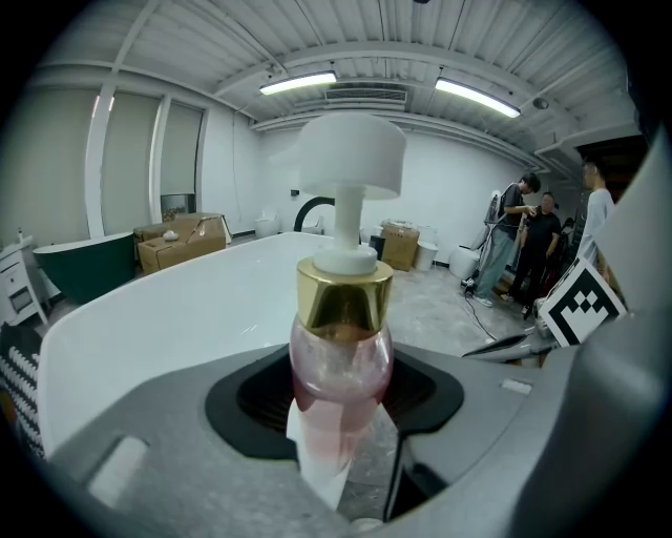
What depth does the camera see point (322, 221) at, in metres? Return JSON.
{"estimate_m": 3.194}
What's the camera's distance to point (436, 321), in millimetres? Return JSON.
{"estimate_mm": 1307}
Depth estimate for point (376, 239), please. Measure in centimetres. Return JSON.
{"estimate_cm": 28.8}
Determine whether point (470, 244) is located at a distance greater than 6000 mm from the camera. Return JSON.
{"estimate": false}
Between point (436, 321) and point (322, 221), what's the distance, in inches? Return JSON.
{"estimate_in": 104.8}
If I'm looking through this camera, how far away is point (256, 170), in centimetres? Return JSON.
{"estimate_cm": 335.2}
